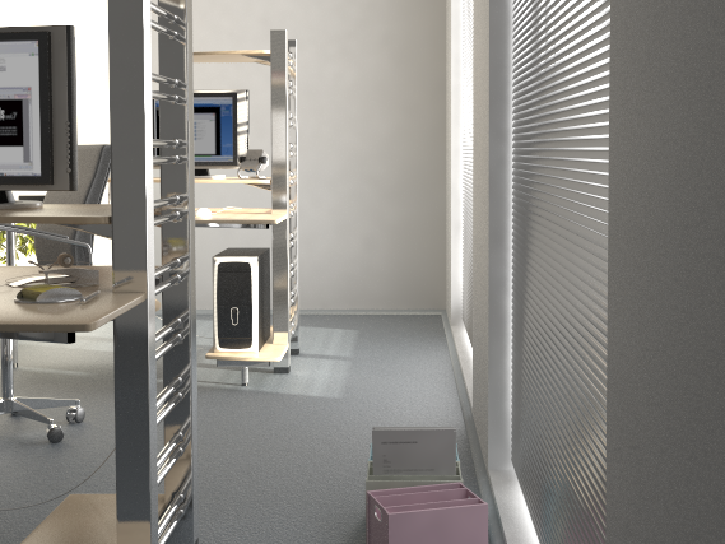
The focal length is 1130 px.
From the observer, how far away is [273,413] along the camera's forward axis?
4445mm

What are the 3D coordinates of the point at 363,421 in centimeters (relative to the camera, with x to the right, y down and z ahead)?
(1, 56, 431)

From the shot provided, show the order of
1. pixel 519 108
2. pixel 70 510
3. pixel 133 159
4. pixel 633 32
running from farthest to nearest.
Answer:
pixel 519 108 → pixel 70 510 → pixel 133 159 → pixel 633 32

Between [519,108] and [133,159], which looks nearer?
[133,159]

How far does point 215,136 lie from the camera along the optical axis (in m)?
5.36

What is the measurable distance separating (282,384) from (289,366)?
0.94ft

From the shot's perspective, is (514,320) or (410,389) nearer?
(514,320)

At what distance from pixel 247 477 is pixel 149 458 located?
1224mm

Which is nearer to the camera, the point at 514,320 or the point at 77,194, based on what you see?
the point at 514,320

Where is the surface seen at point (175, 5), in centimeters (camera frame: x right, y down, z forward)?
(-46, -65, 276)

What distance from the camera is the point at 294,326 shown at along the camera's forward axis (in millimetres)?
5668

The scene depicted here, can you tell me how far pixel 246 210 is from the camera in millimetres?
5433

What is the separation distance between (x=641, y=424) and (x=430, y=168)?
229 inches

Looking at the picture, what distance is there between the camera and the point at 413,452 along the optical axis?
2.91 meters

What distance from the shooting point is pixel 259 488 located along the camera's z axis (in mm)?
3474

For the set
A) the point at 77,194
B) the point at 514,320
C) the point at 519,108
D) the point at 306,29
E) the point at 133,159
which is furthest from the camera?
the point at 306,29

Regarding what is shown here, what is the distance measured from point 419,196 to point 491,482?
3790 millimetres

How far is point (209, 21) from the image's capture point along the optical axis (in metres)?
6.91

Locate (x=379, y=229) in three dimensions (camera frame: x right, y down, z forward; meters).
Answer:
(0.10, -0.26, 7.01)

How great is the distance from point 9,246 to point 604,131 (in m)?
4.11

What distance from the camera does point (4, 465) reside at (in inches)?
148

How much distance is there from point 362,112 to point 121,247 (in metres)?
4.70

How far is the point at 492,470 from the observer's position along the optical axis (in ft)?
11.3
